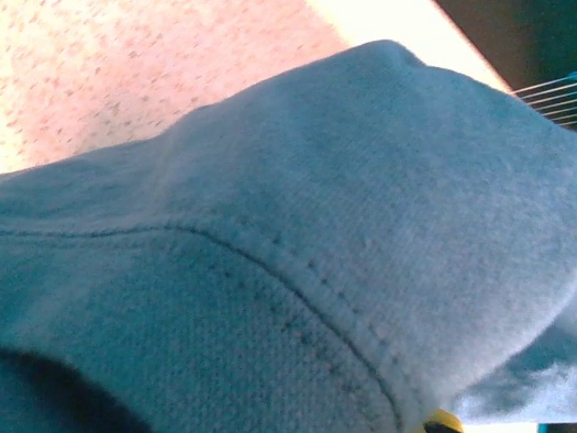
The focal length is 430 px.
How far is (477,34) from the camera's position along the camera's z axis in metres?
0.561

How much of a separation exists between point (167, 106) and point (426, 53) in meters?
0.346

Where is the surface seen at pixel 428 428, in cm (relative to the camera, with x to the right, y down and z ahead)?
(2.0, 3.1, 6.2)

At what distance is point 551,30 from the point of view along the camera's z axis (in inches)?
20.74

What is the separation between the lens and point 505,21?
1.747 feet

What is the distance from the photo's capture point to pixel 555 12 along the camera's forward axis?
0.503 metres

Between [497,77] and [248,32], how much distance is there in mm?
425

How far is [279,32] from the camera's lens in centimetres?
38.2

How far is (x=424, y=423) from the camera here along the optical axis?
63 mm

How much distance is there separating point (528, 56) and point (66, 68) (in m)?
0.568

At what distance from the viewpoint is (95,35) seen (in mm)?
285

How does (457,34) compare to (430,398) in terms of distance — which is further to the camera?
(457,34)

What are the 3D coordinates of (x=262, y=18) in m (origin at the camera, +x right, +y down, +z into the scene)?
(-0.023, -0.173, 0.371)

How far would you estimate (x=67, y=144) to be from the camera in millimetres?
273

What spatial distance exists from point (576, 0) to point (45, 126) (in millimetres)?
553

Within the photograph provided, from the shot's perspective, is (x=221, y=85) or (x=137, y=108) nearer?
(x=137, y=108)

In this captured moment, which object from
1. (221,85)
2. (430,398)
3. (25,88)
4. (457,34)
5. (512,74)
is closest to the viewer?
(430,398)

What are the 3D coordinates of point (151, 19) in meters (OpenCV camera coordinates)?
(-0.101, -0.145, 0.309)

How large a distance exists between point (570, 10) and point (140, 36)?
1.585 ft

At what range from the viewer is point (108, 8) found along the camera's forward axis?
0.291 meters

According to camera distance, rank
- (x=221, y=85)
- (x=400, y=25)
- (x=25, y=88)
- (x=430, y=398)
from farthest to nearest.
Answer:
(x=400, y=25) > (x=221, y=85) > (x=25, y=88) > (x=430, y=398)

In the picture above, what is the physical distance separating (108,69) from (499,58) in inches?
20.67

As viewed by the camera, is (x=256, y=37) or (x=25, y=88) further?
(x=256, y=37)
